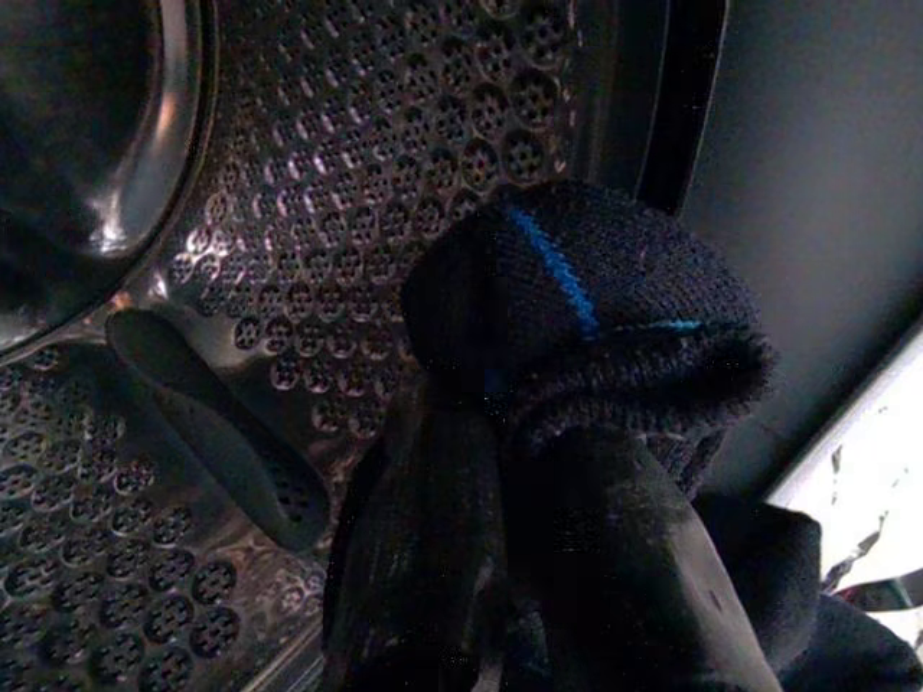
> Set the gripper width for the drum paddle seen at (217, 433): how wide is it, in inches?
around 1.6in
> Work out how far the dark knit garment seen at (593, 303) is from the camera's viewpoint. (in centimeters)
around 7.3cm
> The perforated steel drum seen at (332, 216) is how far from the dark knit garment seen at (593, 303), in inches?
around 14.1in
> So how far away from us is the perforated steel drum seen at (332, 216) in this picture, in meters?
around 0.404m
